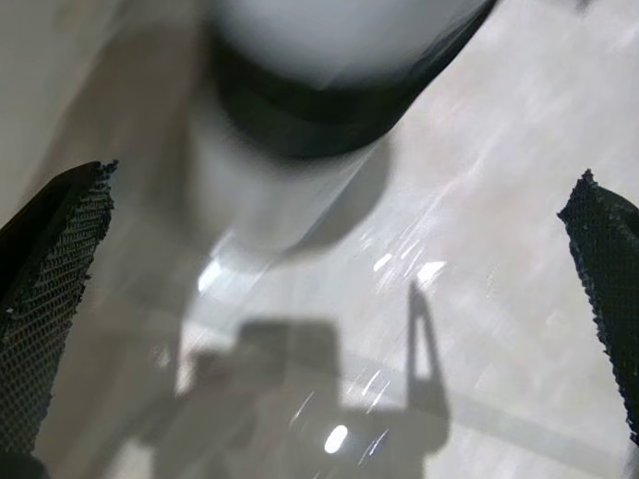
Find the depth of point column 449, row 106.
12.6 inches
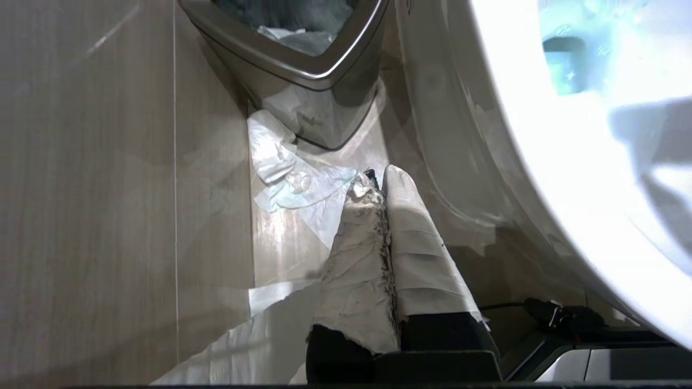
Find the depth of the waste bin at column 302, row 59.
16.2 inches
